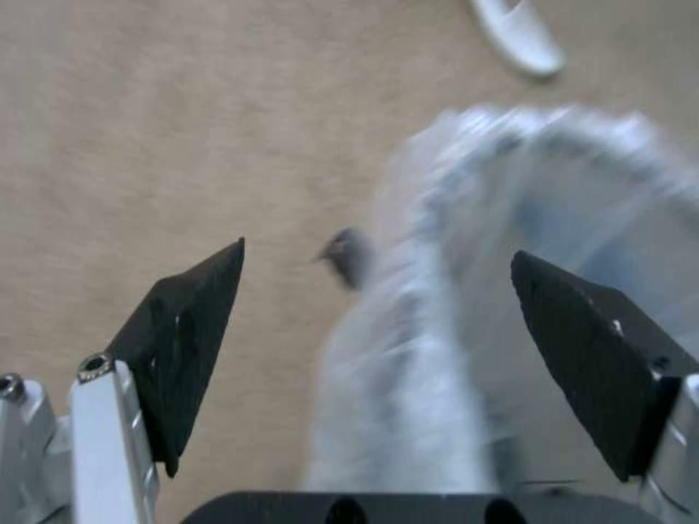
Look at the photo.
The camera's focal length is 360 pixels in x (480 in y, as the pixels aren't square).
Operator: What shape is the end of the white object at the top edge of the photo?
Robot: rounded
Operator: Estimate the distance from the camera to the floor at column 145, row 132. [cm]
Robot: 53.4 centimetres
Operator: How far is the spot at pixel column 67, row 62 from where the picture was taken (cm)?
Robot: 57.4 centimetres
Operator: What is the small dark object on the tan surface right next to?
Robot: the plastic-lined bin
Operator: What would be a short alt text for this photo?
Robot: Gripper over a plastic-lined bin
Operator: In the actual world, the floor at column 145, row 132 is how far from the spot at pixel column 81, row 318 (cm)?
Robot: 24.5 centimetres
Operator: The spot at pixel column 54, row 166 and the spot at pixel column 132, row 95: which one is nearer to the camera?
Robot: the spot at pixel column 54, row 166
